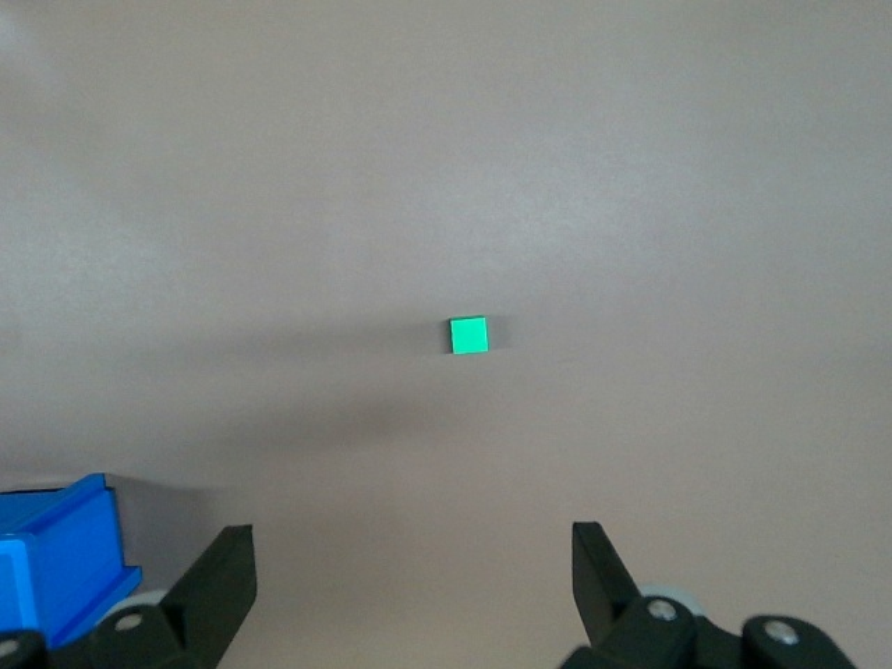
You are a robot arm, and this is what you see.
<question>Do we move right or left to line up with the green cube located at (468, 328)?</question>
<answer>Right</answer>
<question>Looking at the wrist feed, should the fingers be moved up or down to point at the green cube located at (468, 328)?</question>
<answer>Up</answer>
